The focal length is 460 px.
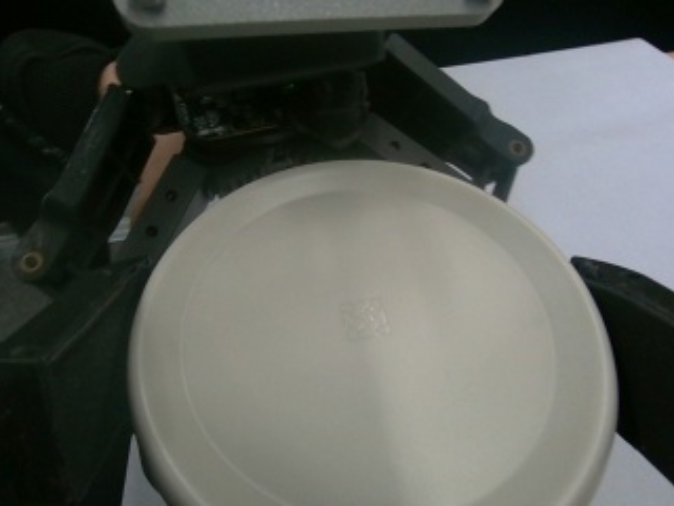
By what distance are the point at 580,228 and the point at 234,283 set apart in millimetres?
307

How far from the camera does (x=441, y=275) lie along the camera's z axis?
0.081 m

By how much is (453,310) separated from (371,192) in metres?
0.028

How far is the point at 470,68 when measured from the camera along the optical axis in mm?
485

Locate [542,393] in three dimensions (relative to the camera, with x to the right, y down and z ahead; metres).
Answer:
(0.031, 0.021, 0.071)

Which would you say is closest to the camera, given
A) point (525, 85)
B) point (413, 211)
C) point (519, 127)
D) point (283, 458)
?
point (283, 458)

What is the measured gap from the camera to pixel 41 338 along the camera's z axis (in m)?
0.061

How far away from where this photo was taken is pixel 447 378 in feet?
0.233

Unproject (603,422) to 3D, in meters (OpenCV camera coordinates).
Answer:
(0.038, 0.024, 0.067)

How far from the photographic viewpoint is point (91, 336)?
66mm

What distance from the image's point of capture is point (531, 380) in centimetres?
7.2

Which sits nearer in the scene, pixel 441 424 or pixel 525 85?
pixel 441 424

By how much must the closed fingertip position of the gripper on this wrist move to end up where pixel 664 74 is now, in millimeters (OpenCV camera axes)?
(311, -178, 340)

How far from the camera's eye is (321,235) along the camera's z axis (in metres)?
0.085

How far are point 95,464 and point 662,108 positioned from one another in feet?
1.641

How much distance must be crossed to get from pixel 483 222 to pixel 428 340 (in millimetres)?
27

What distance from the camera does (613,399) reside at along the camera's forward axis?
7.0 cm

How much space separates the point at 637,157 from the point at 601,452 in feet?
1.245

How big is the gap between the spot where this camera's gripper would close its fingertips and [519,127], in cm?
35.2

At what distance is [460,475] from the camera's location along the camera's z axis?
6.3 cm

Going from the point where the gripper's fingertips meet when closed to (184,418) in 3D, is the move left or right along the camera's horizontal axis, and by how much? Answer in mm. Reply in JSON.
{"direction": "left", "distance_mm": 25}

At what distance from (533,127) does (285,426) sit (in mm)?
407

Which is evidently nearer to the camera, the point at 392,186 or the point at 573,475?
the point at 573,475

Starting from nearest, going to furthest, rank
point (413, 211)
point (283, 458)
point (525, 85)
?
point (283, 458)
point (413, 211)
point (525, 85)

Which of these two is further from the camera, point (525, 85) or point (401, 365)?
point (525, 85)

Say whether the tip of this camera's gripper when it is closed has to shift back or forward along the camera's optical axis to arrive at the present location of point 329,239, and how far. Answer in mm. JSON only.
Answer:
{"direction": "back", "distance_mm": 28}

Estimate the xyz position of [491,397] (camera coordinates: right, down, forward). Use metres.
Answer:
(0.023, 0.022, 0.070)
